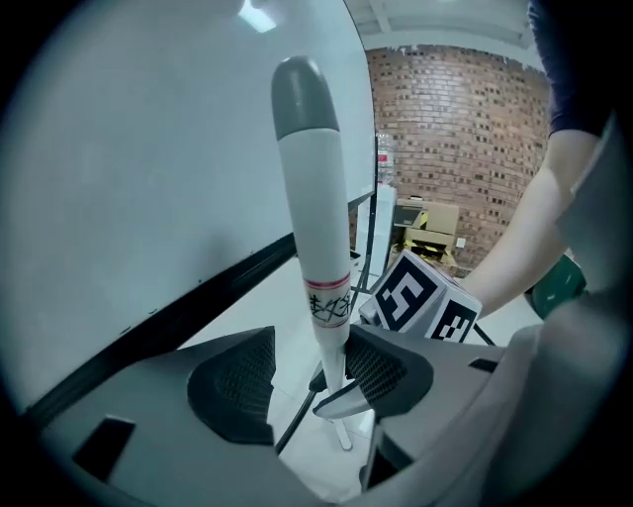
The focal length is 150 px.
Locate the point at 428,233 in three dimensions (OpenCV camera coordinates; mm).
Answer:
(934, -123, 1008)

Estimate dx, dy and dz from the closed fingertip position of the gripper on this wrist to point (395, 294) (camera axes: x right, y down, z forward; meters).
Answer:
(0.067, -0.012, 0.011)

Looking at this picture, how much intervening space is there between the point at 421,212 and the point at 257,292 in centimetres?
159.0

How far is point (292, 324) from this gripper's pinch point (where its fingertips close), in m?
1.011

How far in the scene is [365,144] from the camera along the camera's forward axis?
0.431 meters

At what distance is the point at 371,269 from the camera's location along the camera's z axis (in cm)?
143.5

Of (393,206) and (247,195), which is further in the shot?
(393,206)

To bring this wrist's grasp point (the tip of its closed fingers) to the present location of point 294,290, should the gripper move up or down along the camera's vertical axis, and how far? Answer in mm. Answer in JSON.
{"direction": "down", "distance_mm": 331}

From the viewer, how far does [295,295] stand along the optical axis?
1263 mm

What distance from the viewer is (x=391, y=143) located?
3.407 feet

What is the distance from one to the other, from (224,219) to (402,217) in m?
1.375

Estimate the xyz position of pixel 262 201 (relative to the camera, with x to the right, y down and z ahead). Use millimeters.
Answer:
(-32, -31, 93)

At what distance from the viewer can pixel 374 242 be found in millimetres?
1318

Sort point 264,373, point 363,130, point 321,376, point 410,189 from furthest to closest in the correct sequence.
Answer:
1. point 410,189
2. point 363,130
3. point 321,376
4. point 264,373

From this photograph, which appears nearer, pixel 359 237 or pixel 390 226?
pixel 390 226

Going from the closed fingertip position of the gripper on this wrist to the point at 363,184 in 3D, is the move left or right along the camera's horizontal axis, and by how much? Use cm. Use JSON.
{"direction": "right", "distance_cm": 15.8}

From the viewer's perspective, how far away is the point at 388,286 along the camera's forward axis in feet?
0.442

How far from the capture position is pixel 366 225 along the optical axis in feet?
4.287

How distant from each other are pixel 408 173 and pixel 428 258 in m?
0.841

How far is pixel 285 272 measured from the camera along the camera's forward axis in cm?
161.1

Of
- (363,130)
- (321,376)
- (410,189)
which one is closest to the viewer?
(321,376)

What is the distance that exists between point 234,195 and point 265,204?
24 millimetres

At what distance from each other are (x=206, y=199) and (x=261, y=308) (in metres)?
1.243

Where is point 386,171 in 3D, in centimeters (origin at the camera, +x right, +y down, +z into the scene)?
(63.6, -65.2, 111.0)

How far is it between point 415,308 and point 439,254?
53.32 inches

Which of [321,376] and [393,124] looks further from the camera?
[393,124]

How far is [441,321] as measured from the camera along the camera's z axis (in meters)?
0.075
